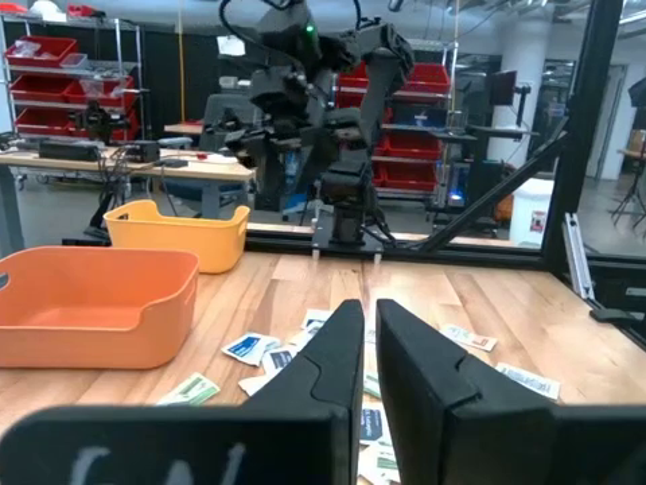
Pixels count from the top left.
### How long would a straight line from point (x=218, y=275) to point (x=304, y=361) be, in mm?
607 millimeters

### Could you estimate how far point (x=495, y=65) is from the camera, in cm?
441.1 centimeters

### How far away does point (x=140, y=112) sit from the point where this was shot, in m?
4.636 meters

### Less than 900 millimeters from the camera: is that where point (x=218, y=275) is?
yes

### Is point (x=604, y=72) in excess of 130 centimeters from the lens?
no

